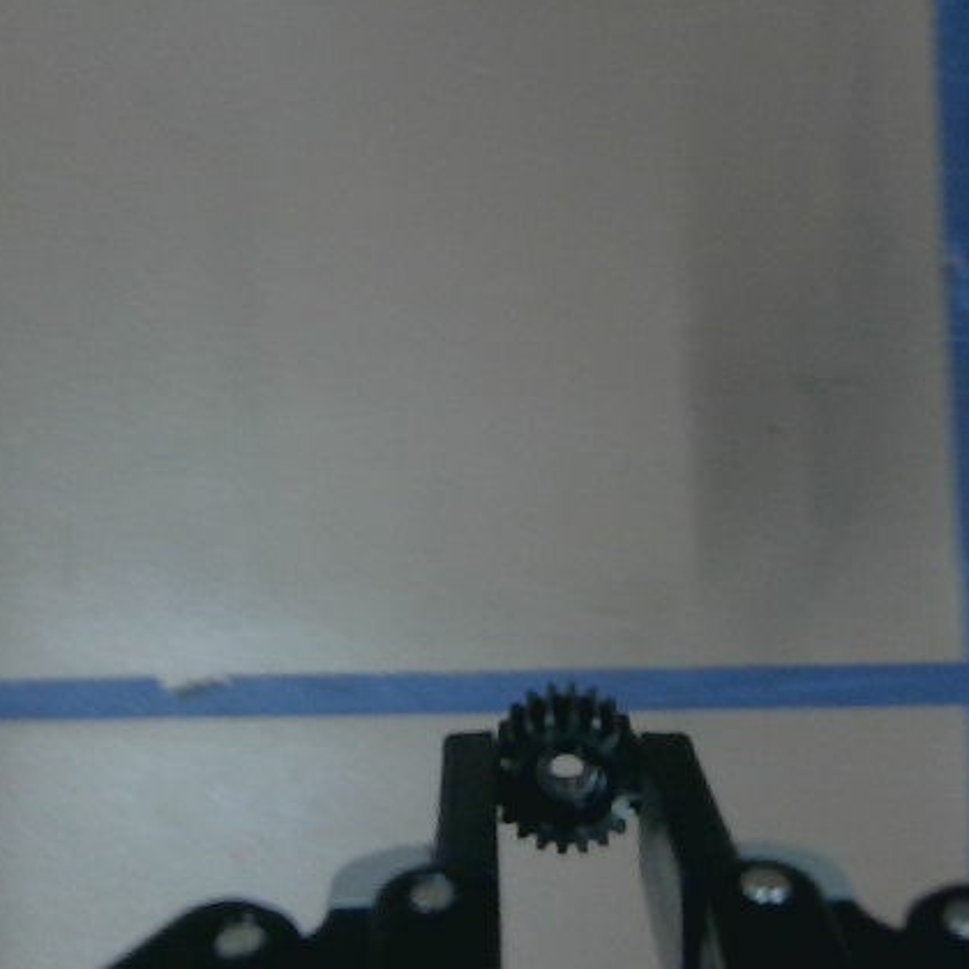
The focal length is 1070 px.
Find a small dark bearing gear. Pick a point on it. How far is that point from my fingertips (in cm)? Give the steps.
Where the fingertips would meet: at (565, 801), depth ≈ 16.0 cm
Small dark bearing gear: at (566, 748), depth ≈ 15.5 cm
Forward = object depth − fingertip depth = 15.5 − 16.0 = -0.5 cm
Right of the fingertips ≈ 0.0 cm
Down from the fingertips ≈ -1.0 cm
Distance = √(forward² + right² + down²) = √((-0.5)² + 0.0² + (-1.0)²) = 1.1 cm
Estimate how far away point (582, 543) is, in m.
0.25
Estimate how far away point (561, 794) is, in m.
0.15
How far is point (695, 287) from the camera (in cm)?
24.4
